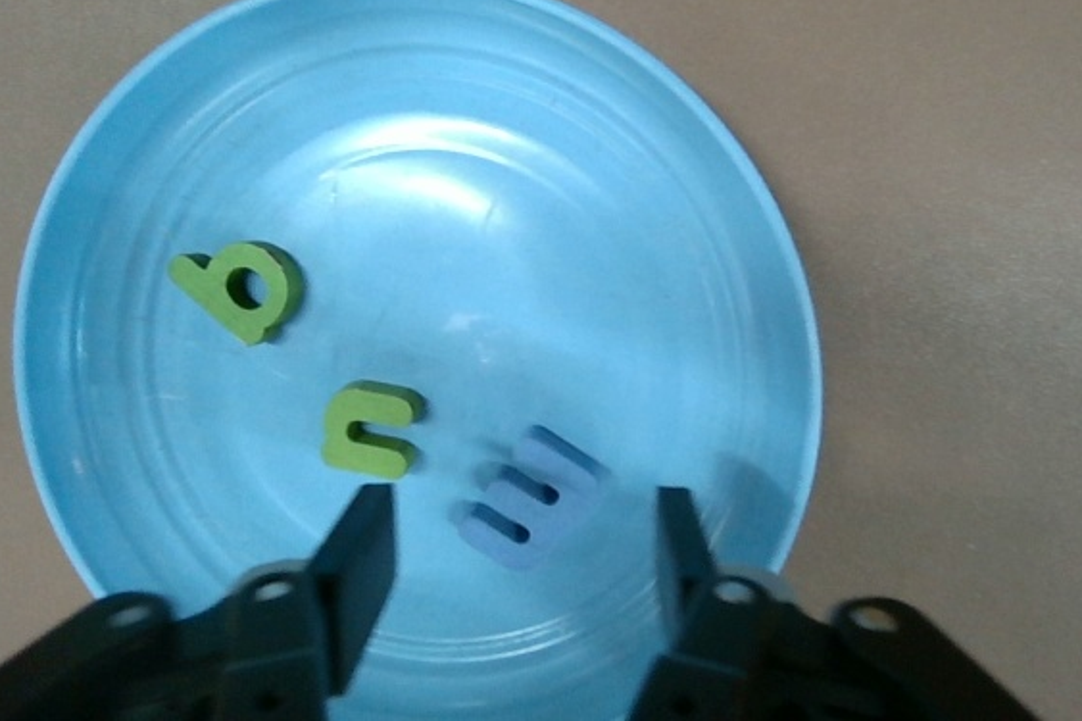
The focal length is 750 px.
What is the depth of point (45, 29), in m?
0.198
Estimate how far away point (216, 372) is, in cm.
20.1
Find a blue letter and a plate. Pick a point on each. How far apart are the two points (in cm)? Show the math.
Blue letter: pixel (531, 495), depth ~ 19.3 cm
Plate: pixel (525, 125), depth ~ 18.1 cm
Offset across the image ~ 9.3 cm
Depth offset = 19.3 - 18.1 = 1.2 cm
Distance = sqrt(offset across the image**2 + depth offset**2) = sqrt(9.3**2 + 1.2**2) = 9.4 cm
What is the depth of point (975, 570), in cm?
19.6
